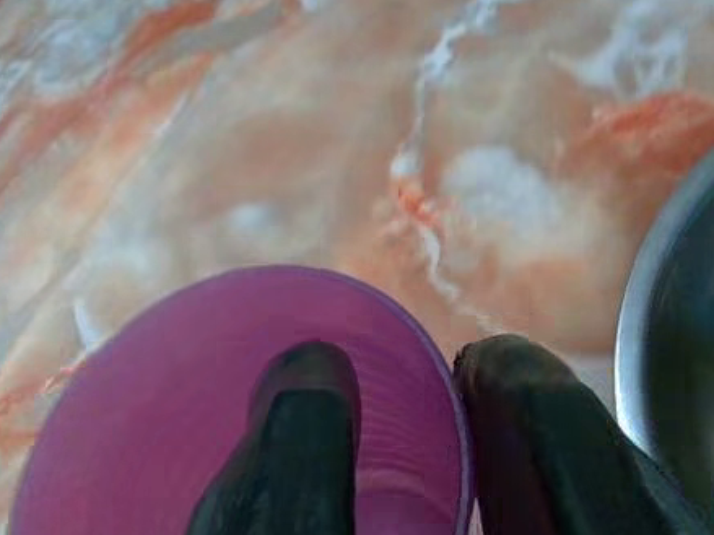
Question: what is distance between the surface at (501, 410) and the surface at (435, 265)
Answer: About 131 millimeters

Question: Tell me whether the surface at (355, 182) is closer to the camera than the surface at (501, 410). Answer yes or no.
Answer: No

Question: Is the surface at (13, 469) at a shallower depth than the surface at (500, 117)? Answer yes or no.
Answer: Yes

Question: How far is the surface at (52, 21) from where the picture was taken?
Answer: About 409 millimeters

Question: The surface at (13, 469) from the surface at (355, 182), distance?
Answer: About 155 millimeters

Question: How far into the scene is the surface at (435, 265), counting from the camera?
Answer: About 207 millimeters

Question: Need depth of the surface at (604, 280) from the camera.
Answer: About 189 millimeters

